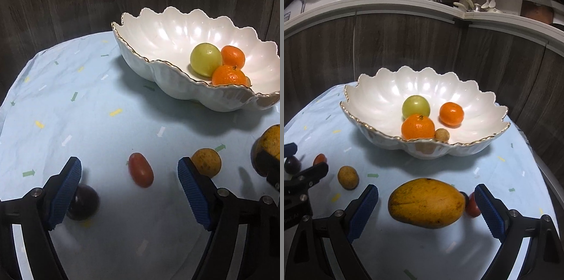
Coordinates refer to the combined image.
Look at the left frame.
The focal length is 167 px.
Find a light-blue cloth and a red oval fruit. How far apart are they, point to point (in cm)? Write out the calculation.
Light-blue cloth: pixel (83, 105), depth ≈ 19.6 cm
Red oval fruit: pixel (140, 170), depth ≈ 12.8 cm
Difference across the image ≈ 8.6 cm
Depth difference = 19.6 − 12.8 = 6.8 cm
Distance = √(difference across the image² + depth difference²) = √(8.6² + 6.8²) = 11.0 cm
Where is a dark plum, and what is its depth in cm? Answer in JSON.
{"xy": [84, 202], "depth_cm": 10.5}
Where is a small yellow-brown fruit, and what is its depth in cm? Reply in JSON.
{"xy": [207, 162], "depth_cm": 12.1}
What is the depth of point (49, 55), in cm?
30.0
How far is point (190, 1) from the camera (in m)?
0.458
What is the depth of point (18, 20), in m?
0.282
